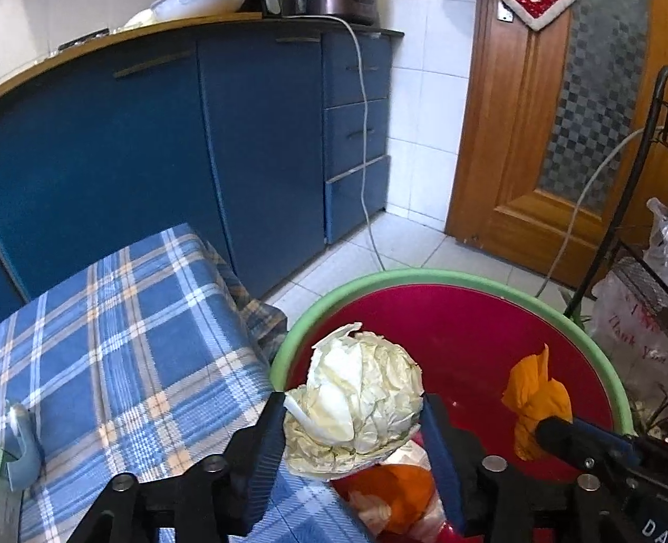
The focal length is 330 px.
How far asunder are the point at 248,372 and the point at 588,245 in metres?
1.118

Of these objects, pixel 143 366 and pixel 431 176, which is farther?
pixel 431 176

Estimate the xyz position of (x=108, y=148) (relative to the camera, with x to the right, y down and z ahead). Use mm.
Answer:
(-388, -225, 433)

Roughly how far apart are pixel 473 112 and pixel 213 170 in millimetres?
796

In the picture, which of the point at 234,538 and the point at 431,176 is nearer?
the point at 234,538

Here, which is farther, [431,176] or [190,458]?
[431,176]

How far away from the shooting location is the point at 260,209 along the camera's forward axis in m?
0.818

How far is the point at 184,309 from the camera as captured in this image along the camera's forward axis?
0.668 feet

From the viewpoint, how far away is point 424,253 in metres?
1.171

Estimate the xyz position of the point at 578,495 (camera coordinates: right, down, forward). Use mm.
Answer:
(59, 52, 47)

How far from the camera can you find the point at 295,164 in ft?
2.824

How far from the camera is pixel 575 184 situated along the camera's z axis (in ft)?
2.692

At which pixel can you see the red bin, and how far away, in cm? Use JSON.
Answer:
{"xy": [366, 285], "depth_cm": 24.6}

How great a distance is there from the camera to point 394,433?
10.4cm

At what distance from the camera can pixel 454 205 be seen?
113.3 centimetres

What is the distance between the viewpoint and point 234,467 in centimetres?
7.1

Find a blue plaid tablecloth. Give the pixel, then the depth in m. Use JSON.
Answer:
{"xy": [118, 336], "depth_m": 0.187}

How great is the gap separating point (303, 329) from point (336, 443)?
11.5cm

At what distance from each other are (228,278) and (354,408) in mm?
280
